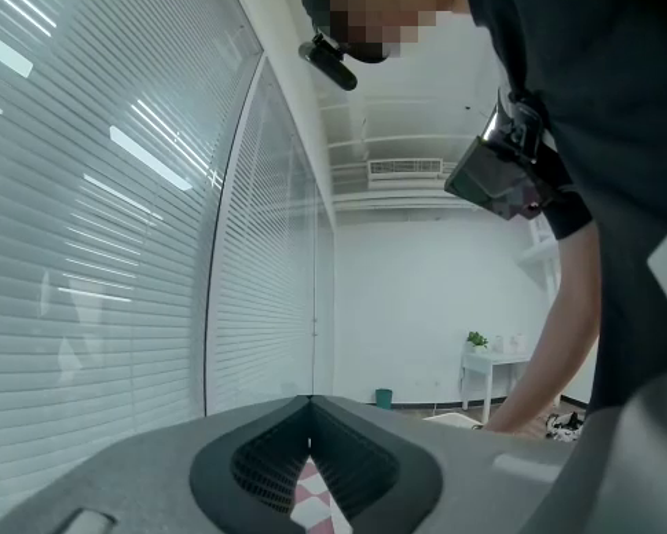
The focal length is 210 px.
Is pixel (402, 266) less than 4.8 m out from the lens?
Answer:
yes
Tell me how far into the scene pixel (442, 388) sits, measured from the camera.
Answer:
Roughly 2.3 m.
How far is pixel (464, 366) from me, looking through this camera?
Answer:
The depth is 2.3 m.
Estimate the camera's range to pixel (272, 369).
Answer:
Somewhere near 0.8 m.
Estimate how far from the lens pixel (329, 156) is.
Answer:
It's 2.7 m away.
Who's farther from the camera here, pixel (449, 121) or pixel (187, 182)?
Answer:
I'd go with pixel (449, 121).
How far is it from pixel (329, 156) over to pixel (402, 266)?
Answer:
Around 1.8 m, point to point.
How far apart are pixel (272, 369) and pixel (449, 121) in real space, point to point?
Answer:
The distance is about 3.0 m.
